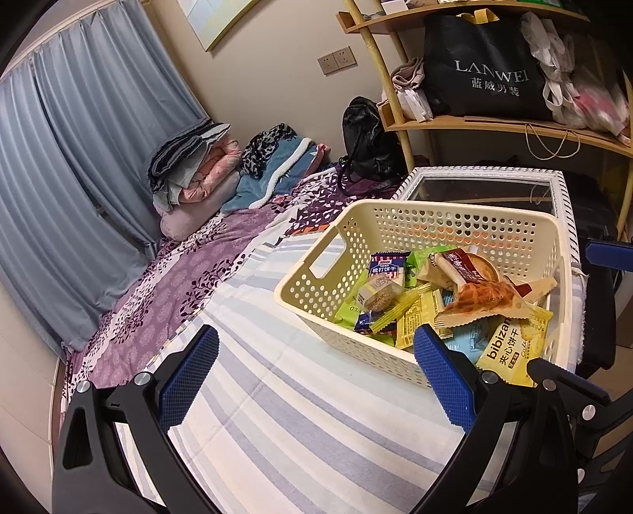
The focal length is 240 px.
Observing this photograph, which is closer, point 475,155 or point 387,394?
point 387,394

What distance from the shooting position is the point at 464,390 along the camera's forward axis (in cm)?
6.0

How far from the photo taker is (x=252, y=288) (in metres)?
0.521

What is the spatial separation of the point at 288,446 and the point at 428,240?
0.310 meters

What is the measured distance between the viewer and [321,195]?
91.3 centimetres

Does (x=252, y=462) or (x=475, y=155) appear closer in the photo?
(x=252, y=462)

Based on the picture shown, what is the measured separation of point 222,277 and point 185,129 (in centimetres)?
92.0

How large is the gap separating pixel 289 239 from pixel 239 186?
2.701 feet

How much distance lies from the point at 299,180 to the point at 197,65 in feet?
4.013

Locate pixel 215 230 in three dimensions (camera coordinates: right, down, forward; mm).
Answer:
(-495, -146, 1151)

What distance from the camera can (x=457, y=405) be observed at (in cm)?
6.2

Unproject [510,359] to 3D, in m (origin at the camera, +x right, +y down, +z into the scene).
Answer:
(0.145, 0.074, 0.125)

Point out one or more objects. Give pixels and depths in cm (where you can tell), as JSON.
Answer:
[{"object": "black LANWEI bag", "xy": [483, 67]}, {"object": "striped cloth", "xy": [301, 415], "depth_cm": 24.4}, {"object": "wooden shelf", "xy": [495, 125], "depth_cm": 37.9}]

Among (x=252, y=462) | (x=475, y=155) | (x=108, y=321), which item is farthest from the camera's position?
(x=108, y=321)

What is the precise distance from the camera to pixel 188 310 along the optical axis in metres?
0.717

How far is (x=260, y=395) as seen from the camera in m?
0.288

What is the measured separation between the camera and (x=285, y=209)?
918 mm

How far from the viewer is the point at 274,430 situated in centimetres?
24.0
